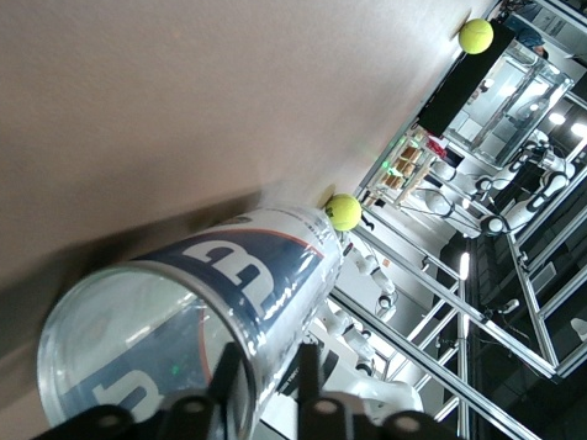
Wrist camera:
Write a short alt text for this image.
A tilted gripper's view of a clear can with a blue label and two yellow-green balls on a table in a robotics lab.
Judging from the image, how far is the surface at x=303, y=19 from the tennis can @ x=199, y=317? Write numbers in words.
One hundred forty millimetres.
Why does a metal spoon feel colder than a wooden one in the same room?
Metal conducts heat away from your hand faster than wood does, so it feels colder even at the same temperature.
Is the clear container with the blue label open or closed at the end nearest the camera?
The near end looks open, with no lid on it.
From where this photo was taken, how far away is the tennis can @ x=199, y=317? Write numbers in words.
Two hundred twenty-eight millimetres.
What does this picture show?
It shows a clear cylinder with a blue and white label in front of dark gripper fingers, with two tennis balls on a pale surface and white robot arms and metal frames in the background.
